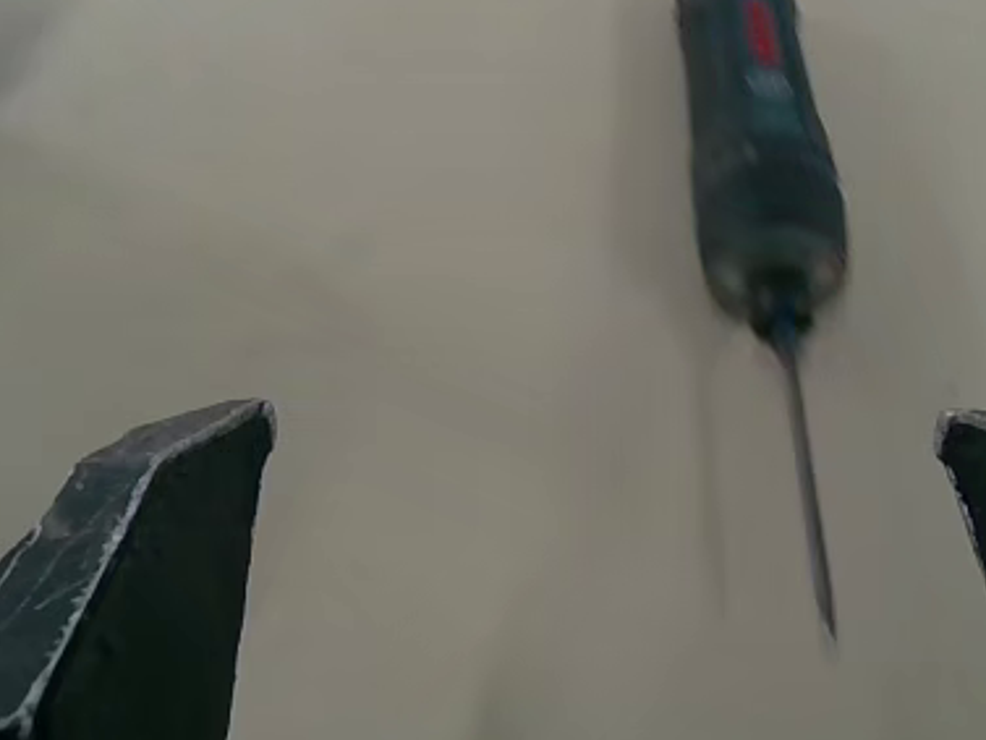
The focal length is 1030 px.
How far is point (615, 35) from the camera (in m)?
0.34
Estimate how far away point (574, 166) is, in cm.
29.9
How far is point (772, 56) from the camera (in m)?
0.29
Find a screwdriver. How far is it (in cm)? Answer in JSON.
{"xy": [759, 145], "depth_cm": 26.6}
